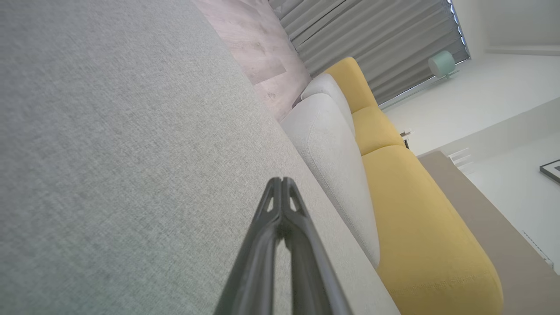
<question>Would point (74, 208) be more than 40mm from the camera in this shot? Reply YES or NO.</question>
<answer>YES</answer>
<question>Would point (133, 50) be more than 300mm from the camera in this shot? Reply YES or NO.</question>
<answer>NO</answer>
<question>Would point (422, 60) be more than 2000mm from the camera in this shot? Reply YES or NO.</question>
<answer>YES</answer>
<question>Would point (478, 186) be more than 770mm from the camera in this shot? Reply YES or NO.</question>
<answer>YES</answer>
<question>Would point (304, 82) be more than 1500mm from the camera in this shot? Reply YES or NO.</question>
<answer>YES</answer>
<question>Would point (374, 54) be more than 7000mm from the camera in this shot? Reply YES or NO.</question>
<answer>NO</answer>
